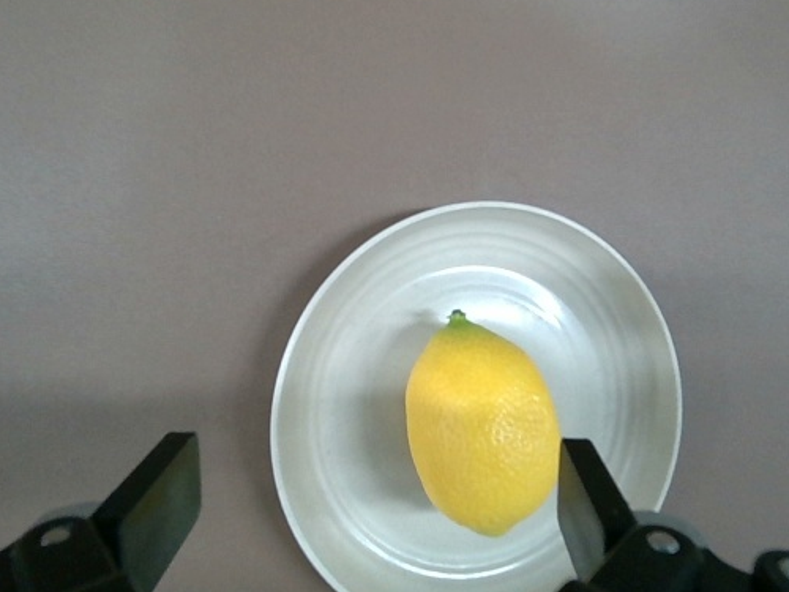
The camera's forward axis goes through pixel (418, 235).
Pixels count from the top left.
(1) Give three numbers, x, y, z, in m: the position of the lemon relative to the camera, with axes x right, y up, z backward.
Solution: (0.026, -0.076, -0.239)
